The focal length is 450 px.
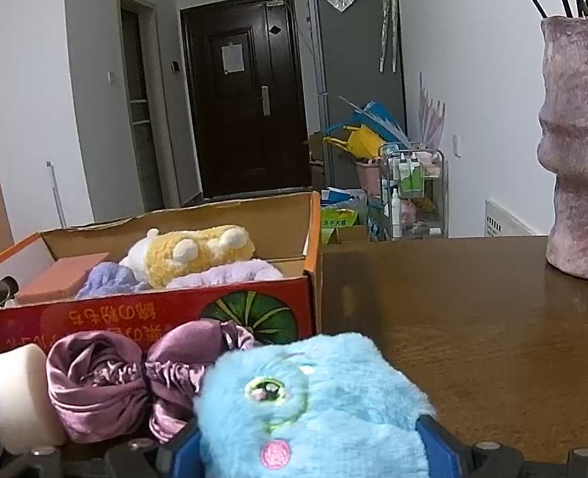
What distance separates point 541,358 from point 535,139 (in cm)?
87.7

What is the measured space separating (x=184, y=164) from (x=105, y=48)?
1772 mm

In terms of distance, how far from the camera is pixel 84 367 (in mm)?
205

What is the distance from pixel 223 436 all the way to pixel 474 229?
1.545 meters

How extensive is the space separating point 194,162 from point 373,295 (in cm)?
464.1

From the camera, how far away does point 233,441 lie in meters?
0.111

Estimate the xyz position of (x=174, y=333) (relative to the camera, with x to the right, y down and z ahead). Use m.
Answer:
(-0.062, 0.048, 0.223)

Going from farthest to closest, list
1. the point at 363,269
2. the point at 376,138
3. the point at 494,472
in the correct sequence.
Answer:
1. the point at 376,138
2. the point at 363,269
3. the point at 494,472

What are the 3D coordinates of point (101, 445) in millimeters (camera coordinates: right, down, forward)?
(-109, 110, 215)

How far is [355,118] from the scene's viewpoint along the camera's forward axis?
2.590m

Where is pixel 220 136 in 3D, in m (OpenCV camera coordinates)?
(-0.779, -1.107, 4.713)

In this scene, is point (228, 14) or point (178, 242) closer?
point (178, 242)

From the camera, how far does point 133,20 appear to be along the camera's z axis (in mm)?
3550

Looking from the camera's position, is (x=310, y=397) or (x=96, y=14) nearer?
(x=310, y=397)

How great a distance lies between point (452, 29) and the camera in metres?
1.532

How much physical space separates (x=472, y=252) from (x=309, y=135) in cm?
436.8

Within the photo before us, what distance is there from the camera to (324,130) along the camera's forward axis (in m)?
2.832

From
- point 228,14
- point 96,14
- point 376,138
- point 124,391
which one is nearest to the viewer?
point 124,391

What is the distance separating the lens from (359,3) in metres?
2.608

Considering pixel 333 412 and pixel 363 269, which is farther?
pixel 363 269

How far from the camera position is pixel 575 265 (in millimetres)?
357

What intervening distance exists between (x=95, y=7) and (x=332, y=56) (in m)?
1.696

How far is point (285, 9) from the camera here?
4250 mm
